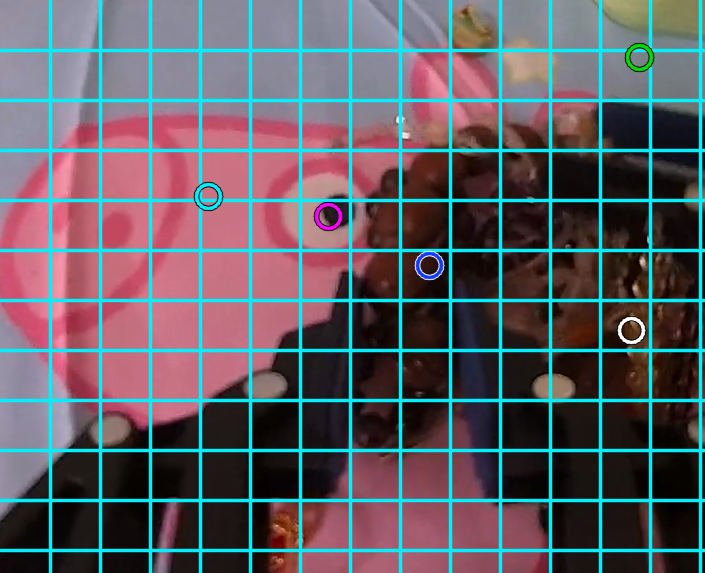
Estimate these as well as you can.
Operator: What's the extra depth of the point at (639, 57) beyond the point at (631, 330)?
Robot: 69 millimeters
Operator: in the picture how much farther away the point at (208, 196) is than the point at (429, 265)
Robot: 27 millimeters
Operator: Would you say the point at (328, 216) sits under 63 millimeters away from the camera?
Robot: no
